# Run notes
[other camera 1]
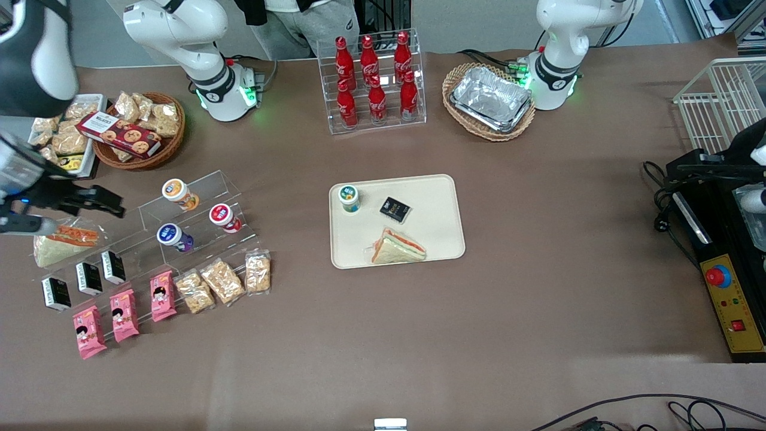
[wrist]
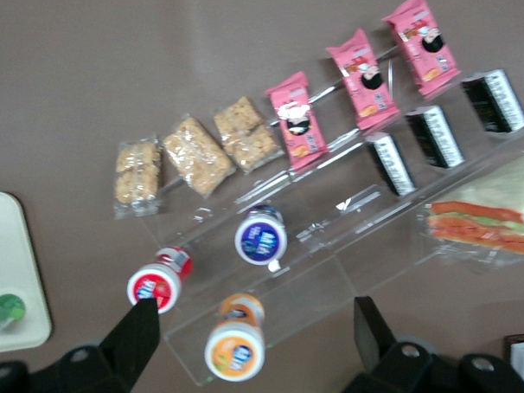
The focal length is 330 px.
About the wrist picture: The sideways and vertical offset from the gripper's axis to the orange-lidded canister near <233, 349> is 3.6cm to the left and 12.2cm down.
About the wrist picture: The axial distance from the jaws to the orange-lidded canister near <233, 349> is 14.6cm.
